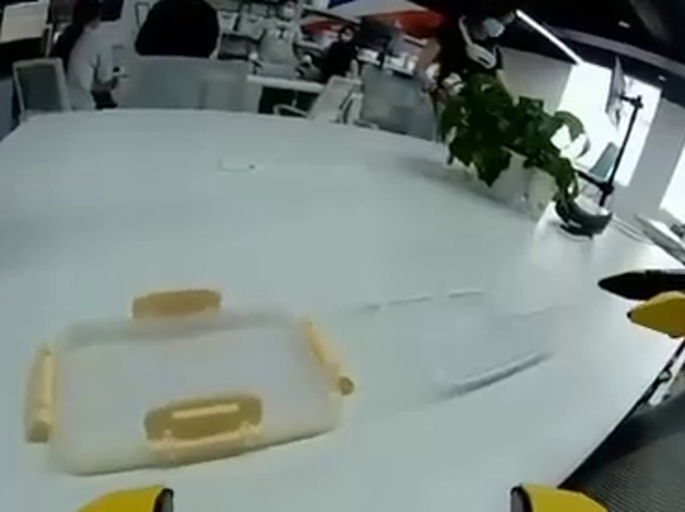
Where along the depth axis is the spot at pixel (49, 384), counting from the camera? About 18.0 cm
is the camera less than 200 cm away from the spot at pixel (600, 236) Yes
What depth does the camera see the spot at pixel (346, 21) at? About 524.2 cm
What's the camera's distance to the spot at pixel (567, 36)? About 479.8 cm
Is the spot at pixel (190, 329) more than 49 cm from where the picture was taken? No
